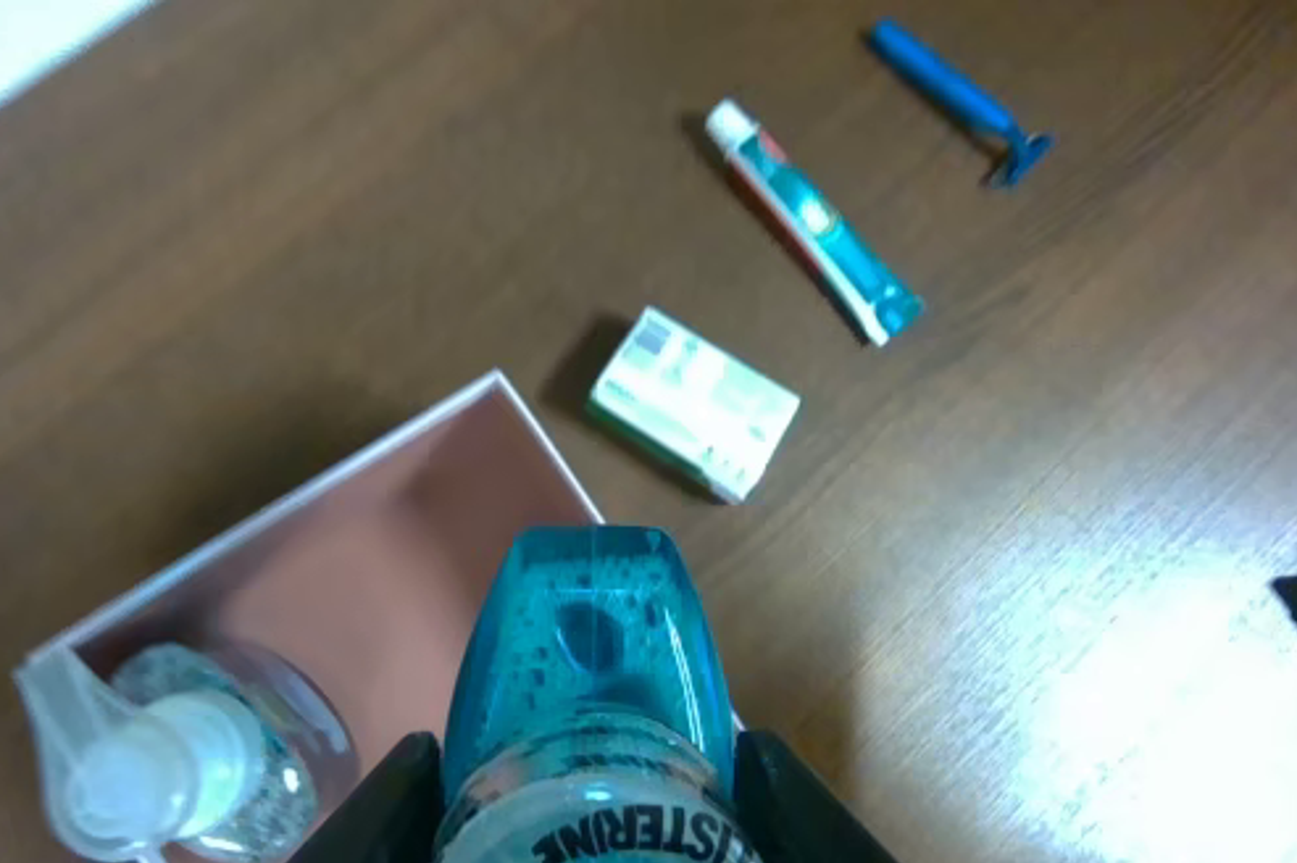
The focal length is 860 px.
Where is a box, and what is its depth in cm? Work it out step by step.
Position in the image: (687, 403)
Endpoints: (617, 355), (769, 454)
Size in the image = √((769 - 617)² + (454 - 355)²) = 181 px
Physical size ≈ 8.4 cm
Depth = focal length × physical size / size in the image = 860 × 8.4 / 181 = 39.9 cm
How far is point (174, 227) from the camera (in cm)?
41.7
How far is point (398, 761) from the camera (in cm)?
8.4
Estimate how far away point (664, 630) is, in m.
0.108
